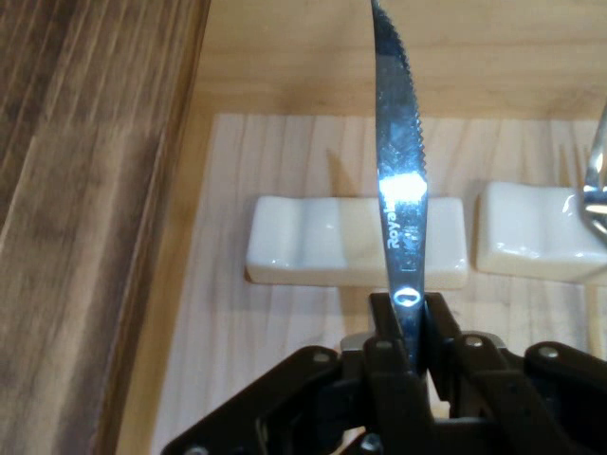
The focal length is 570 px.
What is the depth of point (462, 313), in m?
0.275
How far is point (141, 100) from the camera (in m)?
0.211
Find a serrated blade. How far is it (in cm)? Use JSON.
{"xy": [398, 141], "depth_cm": 17.5}
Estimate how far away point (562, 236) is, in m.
0.265
